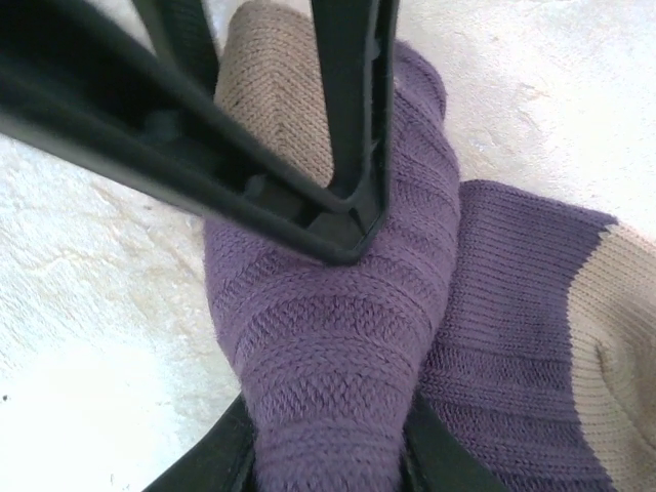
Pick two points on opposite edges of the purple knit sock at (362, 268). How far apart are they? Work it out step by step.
True size: about 4.9 cm
Endpoints: (206, 268), (452, 268)
Size in the image = 452 - 206 = 246 px
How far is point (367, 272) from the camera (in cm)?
6.7
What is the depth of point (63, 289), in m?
0.110
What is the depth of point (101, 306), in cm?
10.9
